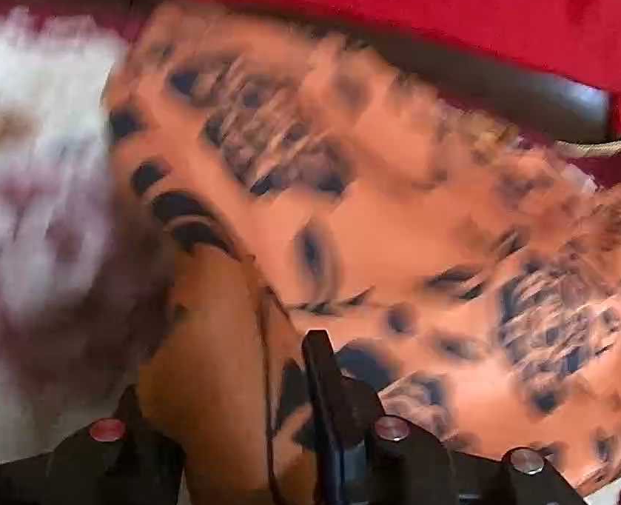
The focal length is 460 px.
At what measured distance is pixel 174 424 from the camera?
0.263ft

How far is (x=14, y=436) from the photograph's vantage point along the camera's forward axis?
4.72 inches

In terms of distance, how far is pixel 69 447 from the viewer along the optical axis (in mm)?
68

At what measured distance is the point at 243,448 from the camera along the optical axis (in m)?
0.07

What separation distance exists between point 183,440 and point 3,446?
9.0 centimetres

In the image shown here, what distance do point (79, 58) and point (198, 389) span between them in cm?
25.3

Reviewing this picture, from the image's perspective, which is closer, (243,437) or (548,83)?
(243,437)

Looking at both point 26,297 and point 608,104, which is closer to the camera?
point 26,297

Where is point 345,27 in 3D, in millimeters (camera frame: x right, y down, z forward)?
(36, -198, 368)

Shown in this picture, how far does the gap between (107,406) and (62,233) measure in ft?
0.26

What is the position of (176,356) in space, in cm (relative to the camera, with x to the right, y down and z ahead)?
(-2.5, 2.0, 8.1)

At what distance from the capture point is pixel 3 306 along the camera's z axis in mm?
144

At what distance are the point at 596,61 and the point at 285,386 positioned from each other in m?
0.58

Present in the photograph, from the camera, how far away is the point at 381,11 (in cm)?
36.8

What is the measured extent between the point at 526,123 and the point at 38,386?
1.657 feet

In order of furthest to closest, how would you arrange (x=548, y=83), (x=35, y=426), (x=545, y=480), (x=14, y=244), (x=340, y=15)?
1. (x=548, y=83)
2. (x=340, y=15)
3. (x=14, y=244)
4. (x=35, y=426)
5. (x=545, y=480)

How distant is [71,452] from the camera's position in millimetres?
67

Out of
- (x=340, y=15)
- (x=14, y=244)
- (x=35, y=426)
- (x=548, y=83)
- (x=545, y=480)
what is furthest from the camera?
(x=548, y=83)

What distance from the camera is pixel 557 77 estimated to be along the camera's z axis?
0.44 meters

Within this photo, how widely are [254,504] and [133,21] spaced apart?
1.107 ft

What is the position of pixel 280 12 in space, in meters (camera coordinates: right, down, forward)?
(-0.021, -0.205, 0.351)

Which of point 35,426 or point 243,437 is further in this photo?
point 35,426

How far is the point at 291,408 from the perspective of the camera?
8.2cm
